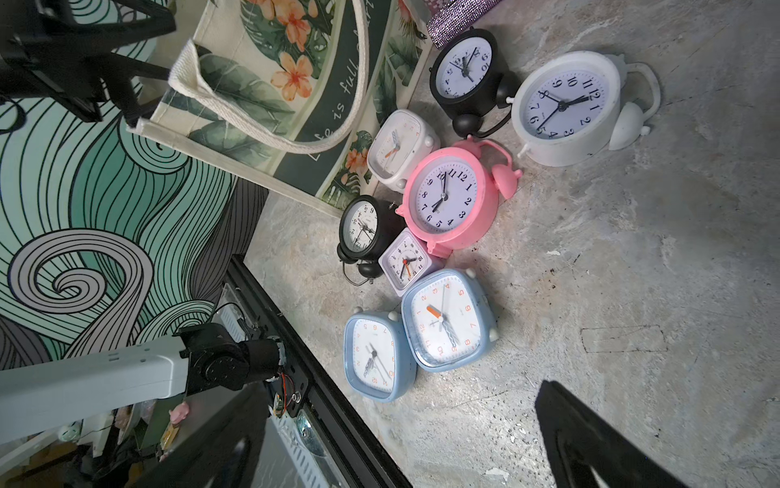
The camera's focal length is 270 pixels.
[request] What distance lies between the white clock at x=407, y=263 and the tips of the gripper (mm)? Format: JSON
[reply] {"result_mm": 245}
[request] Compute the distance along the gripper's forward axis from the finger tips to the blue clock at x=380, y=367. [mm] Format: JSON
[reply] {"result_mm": 167}
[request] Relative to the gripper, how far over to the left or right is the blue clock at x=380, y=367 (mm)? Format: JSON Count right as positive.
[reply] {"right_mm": -21}
